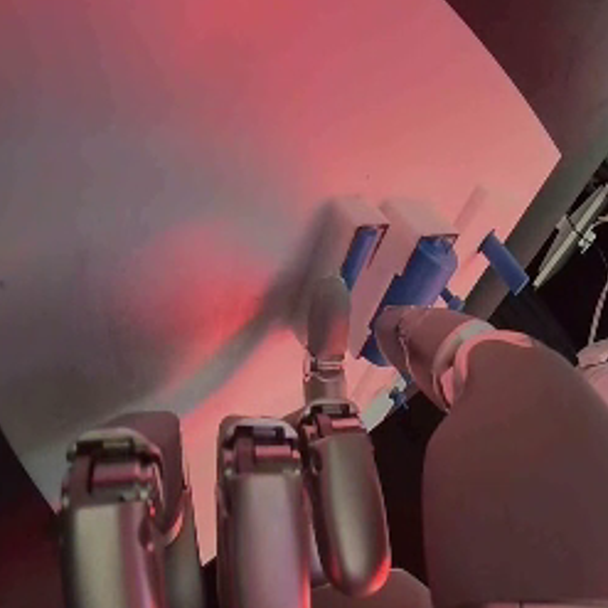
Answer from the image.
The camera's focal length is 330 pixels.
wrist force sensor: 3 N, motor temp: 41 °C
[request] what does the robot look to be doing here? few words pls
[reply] Handling a small part at a panel's edge
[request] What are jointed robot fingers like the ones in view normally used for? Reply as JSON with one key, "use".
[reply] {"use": "gripping and manipulating objects"}
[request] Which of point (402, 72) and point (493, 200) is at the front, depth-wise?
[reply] It looks like point (402, 72) is nearer.
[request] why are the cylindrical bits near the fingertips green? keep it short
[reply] They're blue, not green.
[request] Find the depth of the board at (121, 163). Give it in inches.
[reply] The depth is 2.6 in.
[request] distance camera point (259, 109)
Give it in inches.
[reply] Maybe 3.2 in.
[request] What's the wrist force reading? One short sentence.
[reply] The wrist force sensor reads 3 N.
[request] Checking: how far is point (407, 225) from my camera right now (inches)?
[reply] It's about 5.1 in away.
